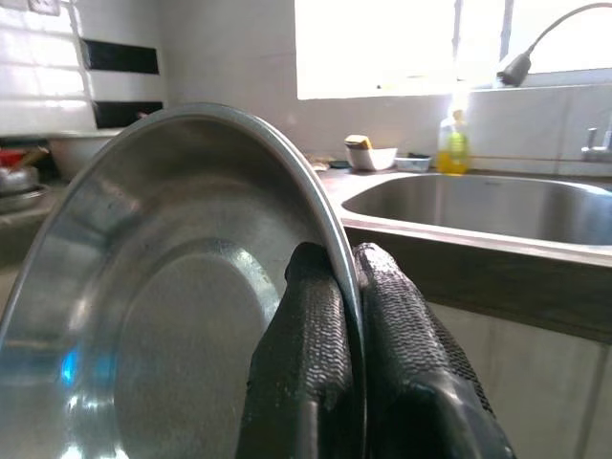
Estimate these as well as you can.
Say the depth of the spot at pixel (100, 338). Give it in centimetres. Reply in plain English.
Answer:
Roughly 17.3 cm.
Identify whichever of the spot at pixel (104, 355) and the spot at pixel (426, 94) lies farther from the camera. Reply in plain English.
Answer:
The farther one is the spot at pixel (426, 94).
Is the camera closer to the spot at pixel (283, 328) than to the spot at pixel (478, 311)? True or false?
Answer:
true
